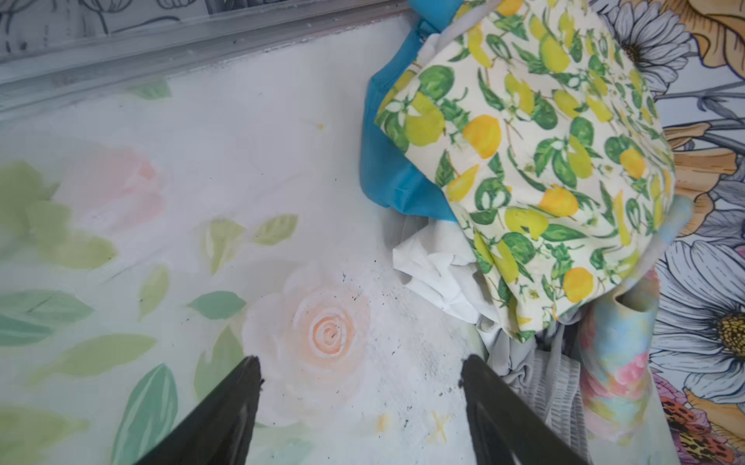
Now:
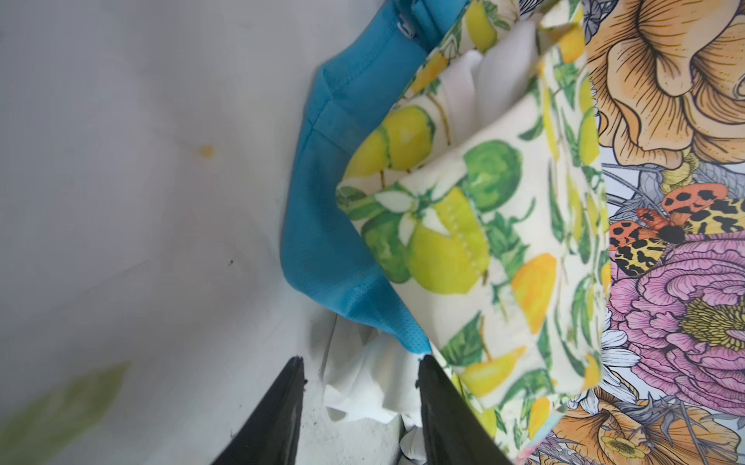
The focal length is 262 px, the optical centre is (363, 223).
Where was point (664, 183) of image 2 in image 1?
out of view
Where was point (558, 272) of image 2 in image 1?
[504, 128]
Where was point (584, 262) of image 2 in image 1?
[546, 128]
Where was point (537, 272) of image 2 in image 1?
[480, 125]
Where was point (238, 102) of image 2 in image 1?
[332, 103]
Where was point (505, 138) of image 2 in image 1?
[439, 63]
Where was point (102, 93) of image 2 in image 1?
[285, 107]
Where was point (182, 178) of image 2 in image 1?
[312, 138]
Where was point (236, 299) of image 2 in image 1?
[339, 199]
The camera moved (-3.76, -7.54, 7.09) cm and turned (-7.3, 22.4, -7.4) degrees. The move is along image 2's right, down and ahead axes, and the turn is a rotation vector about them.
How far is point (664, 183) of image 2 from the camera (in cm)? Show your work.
Same point in image 1: out of view, so can't triangulate
Estimated depth ≈ 34.2 cm
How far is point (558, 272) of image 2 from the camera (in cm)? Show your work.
Same point in image 1: (504, 128)
Lens distortion: small
With the camera's turn undone = (504, 128) rotated by (7.3, -22.4, 7.4) degrees = (405, 115)
Parallax in y = 115 - 272 = -157 px
Pixels from centre = 115 - 223 = -108 px
Depth = (focal length · move down - pixels from centre · move ahead) / parallax = (262 · (-7.54) - (-108) · 7.09) / (-157) = (-1975.48 - (-765.72)) / (-157) = -1209.76 / (-157) = 7.7 cm
